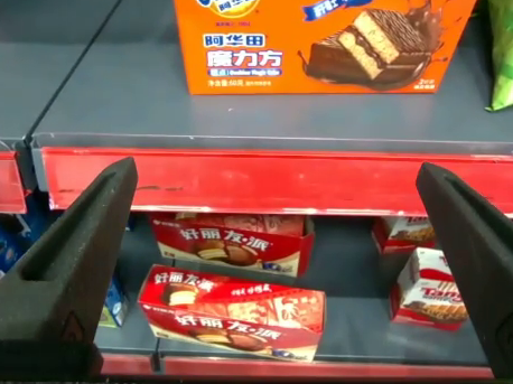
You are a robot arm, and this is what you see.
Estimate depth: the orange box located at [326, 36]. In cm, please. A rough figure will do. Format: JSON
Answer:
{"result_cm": 23}
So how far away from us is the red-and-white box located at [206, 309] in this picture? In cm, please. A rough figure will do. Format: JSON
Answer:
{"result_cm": 48}
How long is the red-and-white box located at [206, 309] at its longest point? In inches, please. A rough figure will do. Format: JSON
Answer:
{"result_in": 10}
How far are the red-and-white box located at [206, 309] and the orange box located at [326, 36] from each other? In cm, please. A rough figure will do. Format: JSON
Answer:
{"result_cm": 37}
